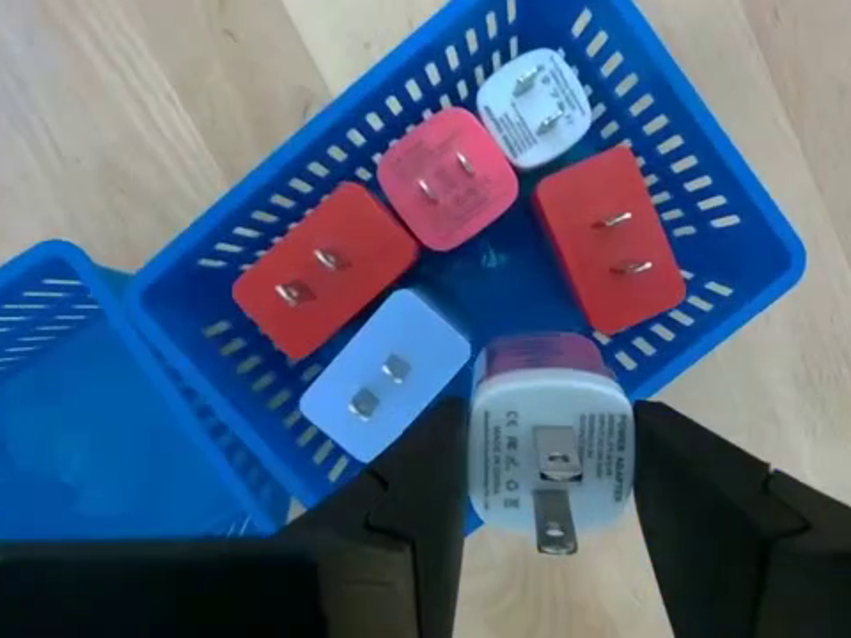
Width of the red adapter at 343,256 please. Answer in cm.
2.7
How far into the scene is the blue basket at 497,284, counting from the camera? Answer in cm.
20.8
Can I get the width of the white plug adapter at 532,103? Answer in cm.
2.8
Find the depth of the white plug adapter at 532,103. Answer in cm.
16.2
